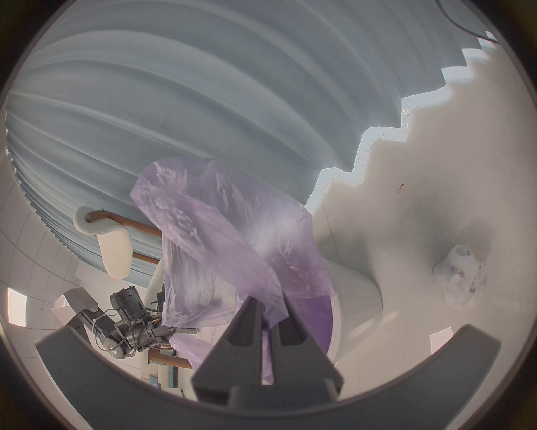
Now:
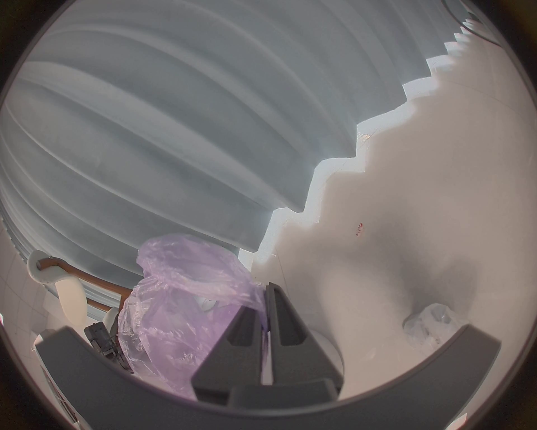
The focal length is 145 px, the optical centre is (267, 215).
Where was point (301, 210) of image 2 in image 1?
[350, 169]
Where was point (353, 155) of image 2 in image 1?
[398, 126]
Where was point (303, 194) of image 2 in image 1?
[352, 155]
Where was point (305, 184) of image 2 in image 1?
[354, 147]
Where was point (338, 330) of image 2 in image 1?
[378, 270]
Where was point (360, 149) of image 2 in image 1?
[403, 122]
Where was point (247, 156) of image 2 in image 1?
[310, 117]
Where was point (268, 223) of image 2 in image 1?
[316, 181]
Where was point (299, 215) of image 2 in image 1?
[346, 175]
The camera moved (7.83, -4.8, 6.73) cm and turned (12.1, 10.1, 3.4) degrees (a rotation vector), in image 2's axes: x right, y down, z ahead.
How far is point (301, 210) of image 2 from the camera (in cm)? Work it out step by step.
Same point in image 1: (350, 169)
Lens distortion: too large to triangulate
Depth by eye ≈ 39.7 cm
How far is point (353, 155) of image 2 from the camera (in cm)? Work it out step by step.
Same point in image 1: (398, 126)
Lens distortion: too large to triangulate
Depth by eye ≈ 33.6 cm
